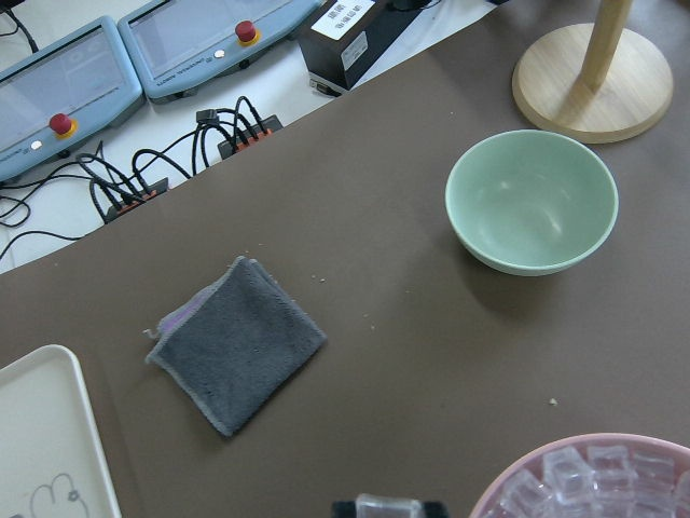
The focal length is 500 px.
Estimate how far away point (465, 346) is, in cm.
42.4
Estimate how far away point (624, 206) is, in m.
0.450
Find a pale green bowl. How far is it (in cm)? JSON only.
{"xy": [533, 199], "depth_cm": 45.4}
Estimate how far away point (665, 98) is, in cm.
47.6
